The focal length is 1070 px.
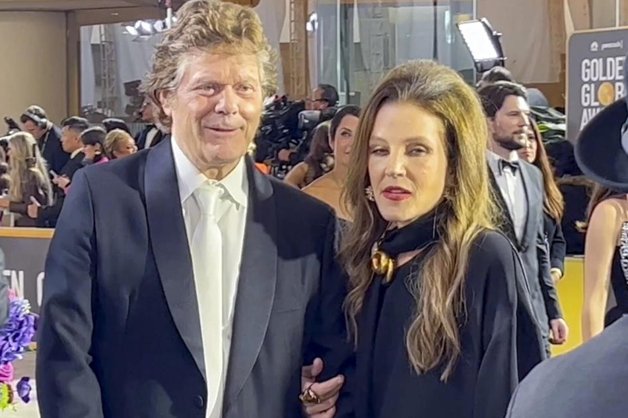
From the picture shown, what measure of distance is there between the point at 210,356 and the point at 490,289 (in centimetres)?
48

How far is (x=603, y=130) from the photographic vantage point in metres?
1.08

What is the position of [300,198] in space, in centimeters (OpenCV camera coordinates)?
(-3, -2, 196)

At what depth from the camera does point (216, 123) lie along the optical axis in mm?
1795

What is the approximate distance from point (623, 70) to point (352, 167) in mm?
1027

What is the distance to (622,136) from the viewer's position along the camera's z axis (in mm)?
964

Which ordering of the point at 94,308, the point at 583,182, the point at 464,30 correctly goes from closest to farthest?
1. the point at 94,308
2. the point at 583,182
3. the point at 464,30

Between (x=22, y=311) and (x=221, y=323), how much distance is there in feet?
1.34

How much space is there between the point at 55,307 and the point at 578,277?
368cm

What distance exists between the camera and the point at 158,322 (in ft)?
5.82

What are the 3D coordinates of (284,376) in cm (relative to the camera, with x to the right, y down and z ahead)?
(-5, 29, 186)

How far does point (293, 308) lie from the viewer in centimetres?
187

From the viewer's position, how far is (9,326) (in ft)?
6.24

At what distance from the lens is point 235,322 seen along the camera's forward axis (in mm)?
1808

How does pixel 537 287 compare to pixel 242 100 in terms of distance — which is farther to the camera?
pixel 537 287

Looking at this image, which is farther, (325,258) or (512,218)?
(512,218)

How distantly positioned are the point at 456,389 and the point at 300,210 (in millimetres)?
427

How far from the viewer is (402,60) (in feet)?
36.0

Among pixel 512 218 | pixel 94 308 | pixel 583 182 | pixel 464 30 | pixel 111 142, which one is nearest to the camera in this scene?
pixel 94 308

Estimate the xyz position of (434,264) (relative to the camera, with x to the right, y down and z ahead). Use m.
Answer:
(0.21, 0.09, 1.83)

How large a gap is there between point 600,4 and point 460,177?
7866 mm

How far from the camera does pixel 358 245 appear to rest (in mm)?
1930

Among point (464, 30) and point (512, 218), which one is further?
point (464, 30)
